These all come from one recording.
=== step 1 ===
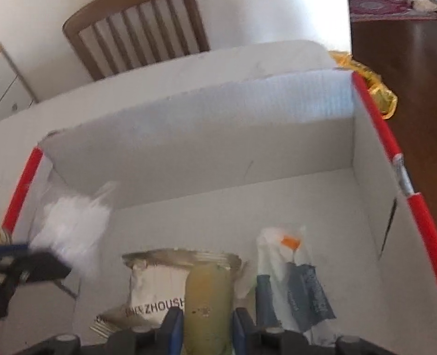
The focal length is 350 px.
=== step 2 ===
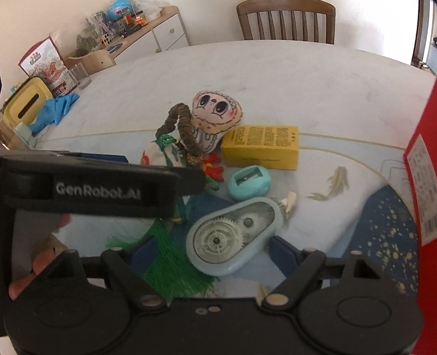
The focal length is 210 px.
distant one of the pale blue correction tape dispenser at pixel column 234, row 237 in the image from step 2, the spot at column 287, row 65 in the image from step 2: The spot at column 287, row 65 in the image from step 2
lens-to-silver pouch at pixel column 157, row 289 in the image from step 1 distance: 23.2cm
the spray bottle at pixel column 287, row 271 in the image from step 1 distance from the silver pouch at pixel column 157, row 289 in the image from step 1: 9.3cm
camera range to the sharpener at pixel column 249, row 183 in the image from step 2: 18.0cm
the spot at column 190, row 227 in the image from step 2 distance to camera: 19.0cm
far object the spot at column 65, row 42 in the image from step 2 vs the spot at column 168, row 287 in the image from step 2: The spot at column 65, row 42 in the image from step 2
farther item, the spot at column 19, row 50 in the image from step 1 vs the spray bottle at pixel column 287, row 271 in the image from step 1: The spot at column 19, row 50 in the image from step 1
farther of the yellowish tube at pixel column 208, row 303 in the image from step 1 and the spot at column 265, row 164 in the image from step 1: The spot at column 265, row 164 in the image from step 1
